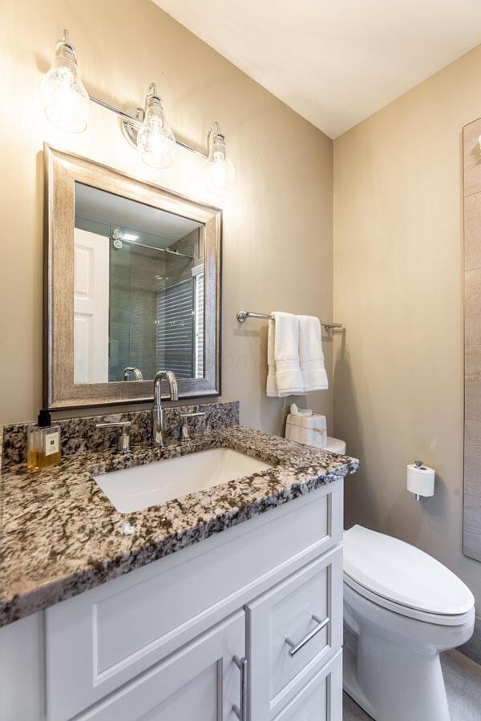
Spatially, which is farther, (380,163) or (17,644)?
(380,163)

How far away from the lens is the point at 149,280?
1.11 m

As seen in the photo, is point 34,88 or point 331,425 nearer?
point 34,88

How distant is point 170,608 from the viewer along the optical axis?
541 millimetres

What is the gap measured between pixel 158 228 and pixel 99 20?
632mm

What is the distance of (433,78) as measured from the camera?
1.43 metres

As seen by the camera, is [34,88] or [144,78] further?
[144,78]

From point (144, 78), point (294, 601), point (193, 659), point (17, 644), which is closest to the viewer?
point (17, 644)

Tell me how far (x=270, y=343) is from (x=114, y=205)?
0.78 m

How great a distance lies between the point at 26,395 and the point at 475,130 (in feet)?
6.20

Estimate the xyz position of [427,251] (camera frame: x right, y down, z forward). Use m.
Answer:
(0.84, -0.49, 1.45)

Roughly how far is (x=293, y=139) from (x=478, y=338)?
1261 mm

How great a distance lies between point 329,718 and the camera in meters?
0.84

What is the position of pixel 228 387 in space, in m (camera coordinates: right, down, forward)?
(-0.05, 0.11, 1.34)

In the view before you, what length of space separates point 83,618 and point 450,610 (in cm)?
103

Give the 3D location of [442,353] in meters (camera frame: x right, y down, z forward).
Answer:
(0.88, -0.03, 1.41)

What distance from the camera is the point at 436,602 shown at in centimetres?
97

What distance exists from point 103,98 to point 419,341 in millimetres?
1531

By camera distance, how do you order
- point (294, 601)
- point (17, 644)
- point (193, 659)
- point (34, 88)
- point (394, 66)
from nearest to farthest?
point (17, 644), point (193, 659), point (294, 601), point (34, 88), point (394, 66)

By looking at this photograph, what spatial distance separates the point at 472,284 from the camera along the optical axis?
131 cm

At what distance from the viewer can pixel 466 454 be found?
1.33 m

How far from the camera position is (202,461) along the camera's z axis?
1048 mm

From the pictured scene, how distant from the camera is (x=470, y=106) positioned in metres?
1.32
